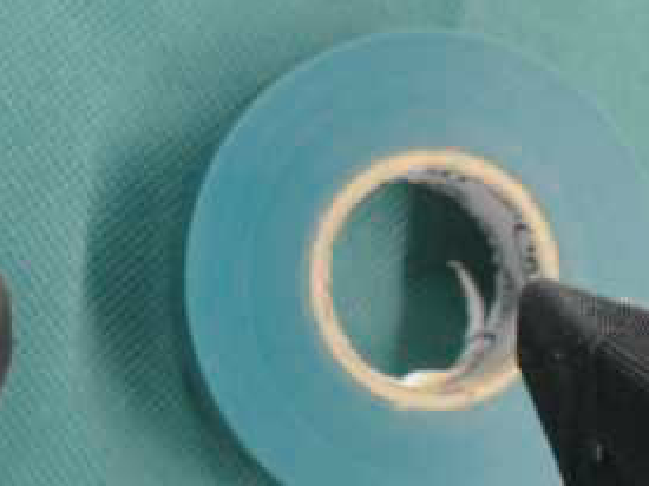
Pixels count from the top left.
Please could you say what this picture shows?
The picture shows a close-up of a roll of blue tape on a green surface, with a black gripper finger beside it.
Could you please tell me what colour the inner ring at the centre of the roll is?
The inner ring is a pale cream or beige colour.
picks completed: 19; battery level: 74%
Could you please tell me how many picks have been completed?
19 picks
Can you estimate how far the spot at pixel (130, 24) is from the spot at pixel (138, 447)? [centimetres] Tell me briefly.
Straight line: 6.2 cm.
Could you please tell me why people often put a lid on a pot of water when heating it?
A lid keeps heat and steam in, so the water boils faster.
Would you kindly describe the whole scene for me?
A roll of blue tape lies on a teal-green textured surface, casting a soft shadow to its left. A black gripper finger reaches in from the right, and a small part of another dark object shows at the left edge. Some dark printing is visible on the inside of the roll's core.
